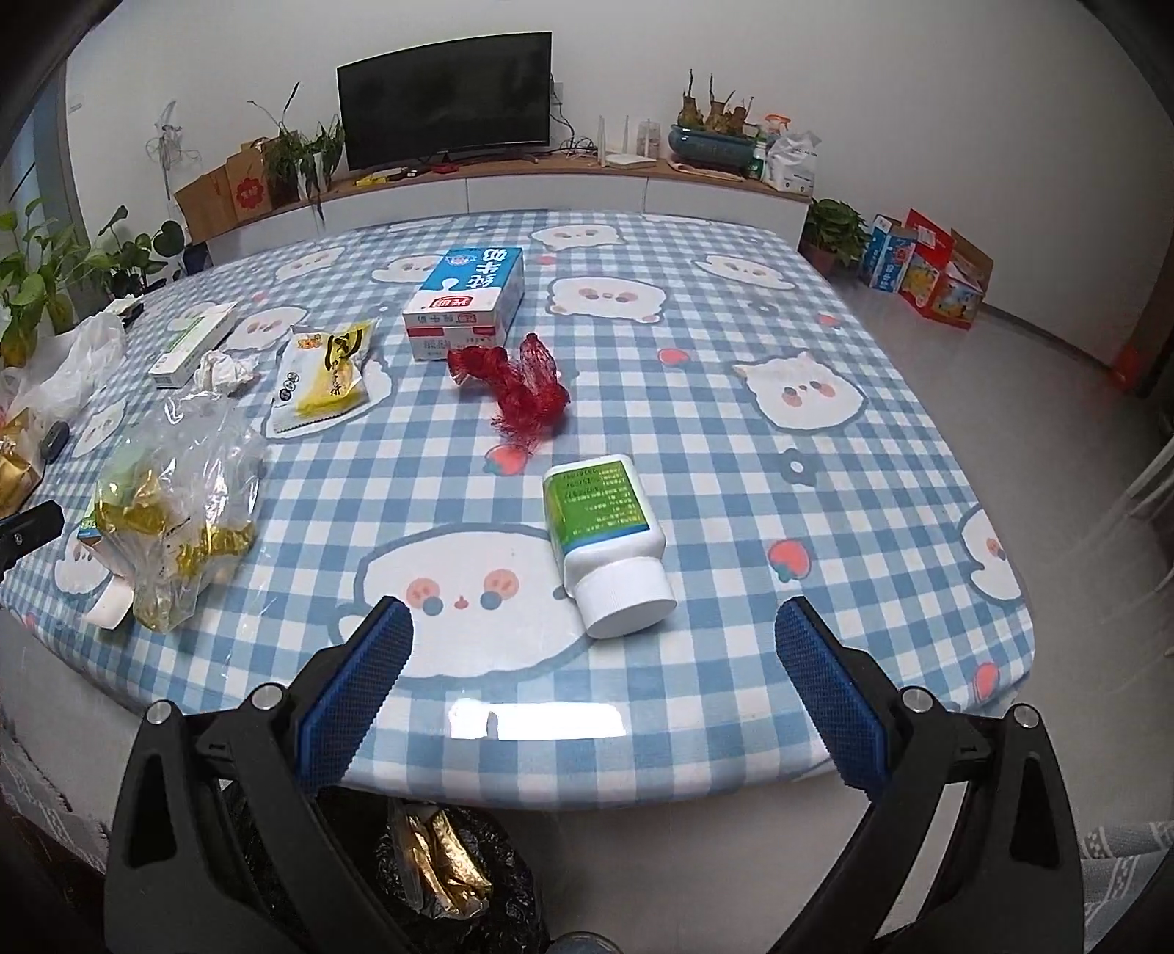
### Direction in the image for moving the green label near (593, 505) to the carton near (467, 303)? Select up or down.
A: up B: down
A

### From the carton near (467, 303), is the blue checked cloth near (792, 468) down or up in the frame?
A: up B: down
B

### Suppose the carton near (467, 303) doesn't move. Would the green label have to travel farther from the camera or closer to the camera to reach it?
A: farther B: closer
A

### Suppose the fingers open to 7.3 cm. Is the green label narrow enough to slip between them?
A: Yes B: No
A

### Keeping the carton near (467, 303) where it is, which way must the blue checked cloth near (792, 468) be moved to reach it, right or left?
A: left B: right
A

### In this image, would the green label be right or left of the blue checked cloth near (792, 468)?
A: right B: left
B

